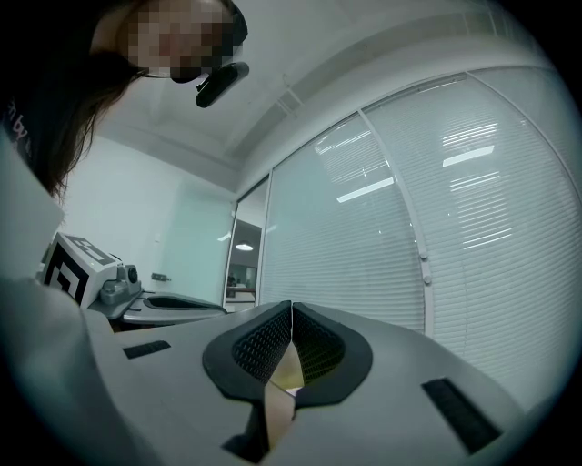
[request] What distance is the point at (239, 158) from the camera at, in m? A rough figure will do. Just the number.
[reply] 2.4
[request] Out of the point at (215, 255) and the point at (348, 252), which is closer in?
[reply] point at (348, 252)
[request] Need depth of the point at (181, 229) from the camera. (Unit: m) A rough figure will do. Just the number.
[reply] 1.5
